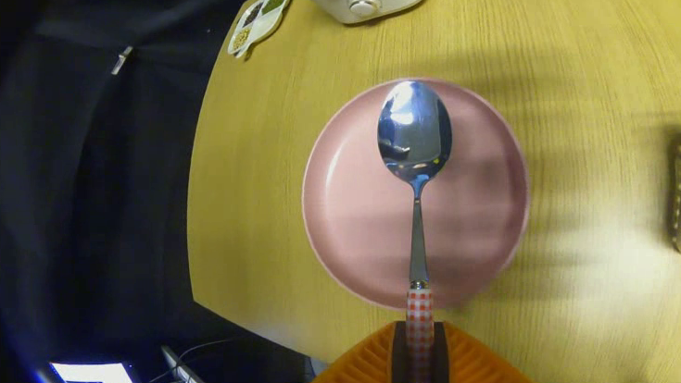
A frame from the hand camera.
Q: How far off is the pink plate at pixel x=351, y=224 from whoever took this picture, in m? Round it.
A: approximately 0.28 meters
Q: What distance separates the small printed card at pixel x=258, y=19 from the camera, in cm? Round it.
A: approximately 48 centimeters
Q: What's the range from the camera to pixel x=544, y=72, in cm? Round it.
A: approximately 19 centimeters
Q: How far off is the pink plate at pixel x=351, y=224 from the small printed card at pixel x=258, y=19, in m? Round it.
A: approximately 0.49 meters
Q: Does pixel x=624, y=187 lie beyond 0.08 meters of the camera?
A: yes
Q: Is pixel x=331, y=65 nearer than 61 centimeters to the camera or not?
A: yes
